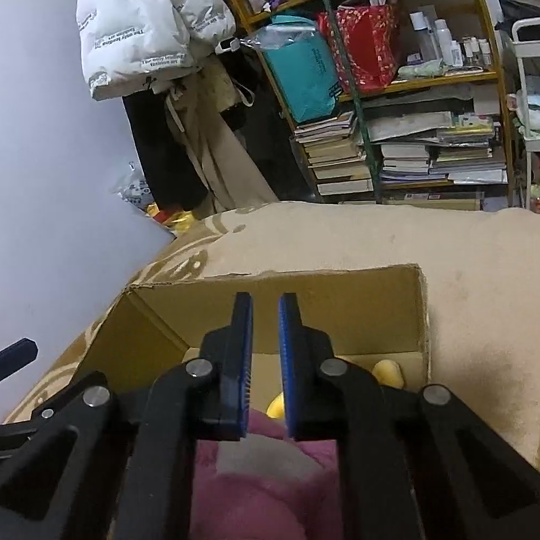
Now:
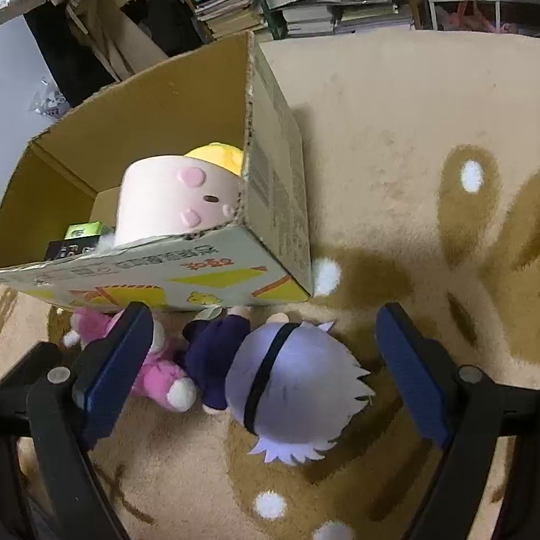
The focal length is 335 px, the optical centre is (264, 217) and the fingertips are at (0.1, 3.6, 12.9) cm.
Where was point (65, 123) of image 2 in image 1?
[173, 288]
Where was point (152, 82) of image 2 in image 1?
[290, 286]
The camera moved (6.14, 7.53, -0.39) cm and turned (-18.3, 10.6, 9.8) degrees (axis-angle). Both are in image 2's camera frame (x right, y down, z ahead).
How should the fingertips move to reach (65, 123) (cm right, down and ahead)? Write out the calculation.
Same point in image 1: (173, 288)
Lens distortion: too large to triangulate
Depth by eye ≈ 25.3 cm
Right of the camera ≈ -17.8 cm
Down from the camera ≈ -8.4 cm
Offset = (right, down, depth) - fingertips = (-17.8, -8.4, 25.3) - (0.1, 3.6, 12.9) = (-17.9, -12.0, 12.4) cm
Between the fingers? no
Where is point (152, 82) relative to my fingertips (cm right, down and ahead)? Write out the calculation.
Same point in image 1: (290, 286)
Lens distortion: too large to triangulate
Depth by eye ≈ 22.6 cm
Right of the camera ≈ -8.4 cm
Down from the camera ≈ -10.1 cm
Offset = (right, down, depth) - fingertips = (-8.4, -10.1, 22.6) - (0.1, 3.6, 12.9) = (-8.5, -13.7, 9.7) cm
Between the fingers? no
